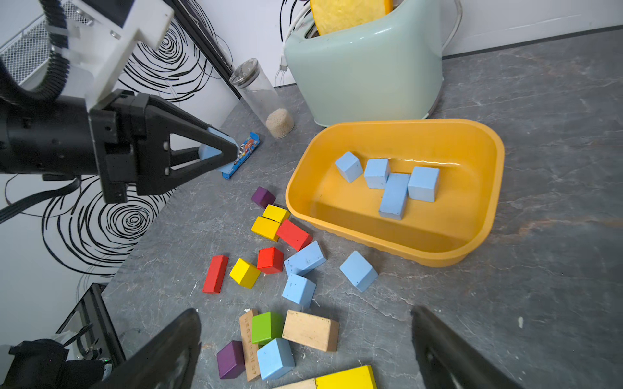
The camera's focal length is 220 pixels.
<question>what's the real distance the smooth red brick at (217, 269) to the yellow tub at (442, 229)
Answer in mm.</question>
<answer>357 mm</answer>
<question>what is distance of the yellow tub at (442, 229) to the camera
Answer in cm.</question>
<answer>26 cm</answer>
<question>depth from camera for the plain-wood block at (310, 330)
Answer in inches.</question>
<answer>10 in</answer>
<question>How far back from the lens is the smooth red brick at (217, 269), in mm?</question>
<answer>390 mm</answer>
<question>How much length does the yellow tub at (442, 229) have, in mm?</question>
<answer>250 mm</answer>
